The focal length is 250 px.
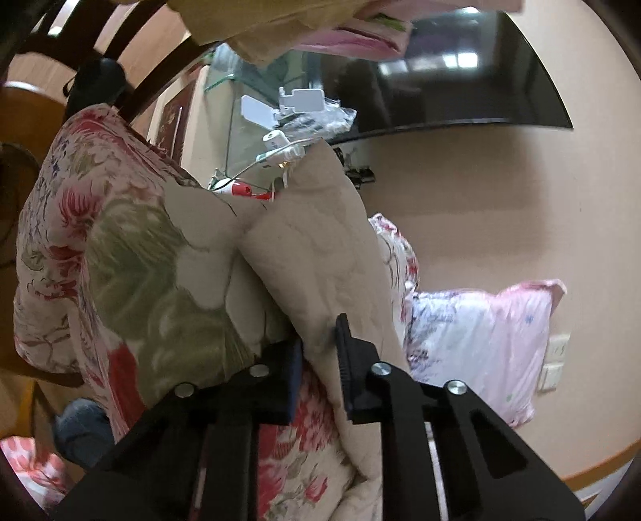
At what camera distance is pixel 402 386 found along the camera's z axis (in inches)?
2.70

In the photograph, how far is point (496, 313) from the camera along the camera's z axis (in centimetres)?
42.3

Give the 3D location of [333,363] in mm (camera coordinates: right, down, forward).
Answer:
(7, 52, 115)

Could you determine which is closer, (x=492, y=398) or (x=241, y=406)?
(x=241, y=406)

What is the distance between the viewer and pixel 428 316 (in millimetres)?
471

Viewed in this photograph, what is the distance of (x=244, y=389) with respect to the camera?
0.068 m

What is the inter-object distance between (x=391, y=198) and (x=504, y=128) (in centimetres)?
42.1

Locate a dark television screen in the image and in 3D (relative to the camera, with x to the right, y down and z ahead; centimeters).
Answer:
(461,80), at (35.6, -45.0, 41.6)

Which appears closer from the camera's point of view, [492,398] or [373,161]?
[492,398]

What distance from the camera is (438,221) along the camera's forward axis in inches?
23.73

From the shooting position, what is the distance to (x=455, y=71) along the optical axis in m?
0.419

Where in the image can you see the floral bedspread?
[120, 261]

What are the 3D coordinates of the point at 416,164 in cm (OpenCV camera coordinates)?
(27.4, -27.0, 61.7)

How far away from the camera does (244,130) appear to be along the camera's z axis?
554mm

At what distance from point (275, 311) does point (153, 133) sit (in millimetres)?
958

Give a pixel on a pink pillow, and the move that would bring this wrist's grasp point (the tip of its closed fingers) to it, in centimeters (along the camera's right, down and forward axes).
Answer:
(481, 341), offset (35.1, 14.1, 29.7)

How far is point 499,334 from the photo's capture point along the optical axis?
1.369 feet

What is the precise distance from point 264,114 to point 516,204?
71.2 centimetres

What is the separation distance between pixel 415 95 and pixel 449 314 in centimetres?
52.5

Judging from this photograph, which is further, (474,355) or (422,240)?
(422,240)
